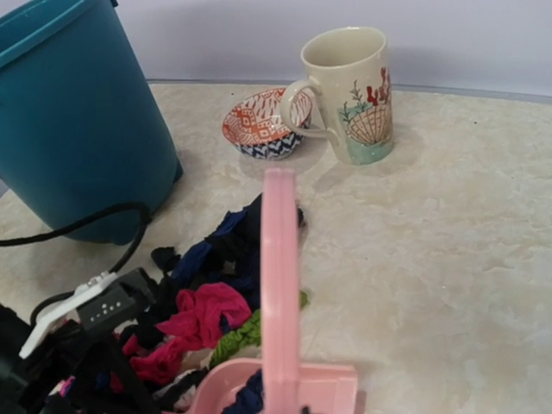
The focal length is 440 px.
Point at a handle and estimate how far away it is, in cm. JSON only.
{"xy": [279, 210], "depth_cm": 14.0}
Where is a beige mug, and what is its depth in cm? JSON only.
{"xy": [359, 75], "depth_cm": 42.1}
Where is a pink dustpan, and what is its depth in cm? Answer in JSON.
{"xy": [324, 388], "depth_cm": 33.2}
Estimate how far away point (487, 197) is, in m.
0.428
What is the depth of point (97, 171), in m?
0.458
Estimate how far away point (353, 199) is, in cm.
48.0
